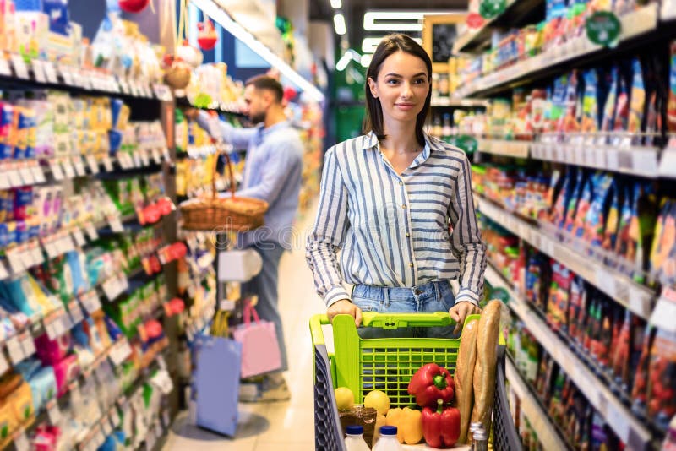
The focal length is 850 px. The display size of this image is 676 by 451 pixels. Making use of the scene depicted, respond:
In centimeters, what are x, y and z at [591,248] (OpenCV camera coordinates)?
(83, 8, 278)

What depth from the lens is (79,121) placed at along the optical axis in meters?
3.45

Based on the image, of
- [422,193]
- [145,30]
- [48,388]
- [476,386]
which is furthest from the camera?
[145,30]

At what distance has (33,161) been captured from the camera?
2.97 meters

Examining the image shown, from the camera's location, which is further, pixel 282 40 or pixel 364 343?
pixel 282 40

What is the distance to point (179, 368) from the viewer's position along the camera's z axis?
194 inches

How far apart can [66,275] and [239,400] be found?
2068 millimetres

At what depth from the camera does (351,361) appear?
7.30 feet

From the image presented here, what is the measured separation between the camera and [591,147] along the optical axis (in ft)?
8.39

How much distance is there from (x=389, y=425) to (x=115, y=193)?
2408 mm

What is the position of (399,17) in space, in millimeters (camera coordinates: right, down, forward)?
(1299, -4415, 17969)

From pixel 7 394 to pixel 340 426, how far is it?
1493 mm

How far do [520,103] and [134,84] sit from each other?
6.34ft

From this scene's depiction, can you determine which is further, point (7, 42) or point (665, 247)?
point (7, 42)

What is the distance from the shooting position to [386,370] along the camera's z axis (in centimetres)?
226

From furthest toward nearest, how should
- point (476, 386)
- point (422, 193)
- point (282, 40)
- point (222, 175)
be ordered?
point (282, 40), point (222, 175), point (422, 193), point (476, 386)

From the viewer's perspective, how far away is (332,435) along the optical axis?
1.91m

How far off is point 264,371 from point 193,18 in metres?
4.52

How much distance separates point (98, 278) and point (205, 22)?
2.20 m

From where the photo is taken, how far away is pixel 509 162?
5.20m

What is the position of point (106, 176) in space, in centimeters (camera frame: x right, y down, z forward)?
(-117, -24, 427)

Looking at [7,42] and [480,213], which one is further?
[480,213]

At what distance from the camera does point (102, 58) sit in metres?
3.66
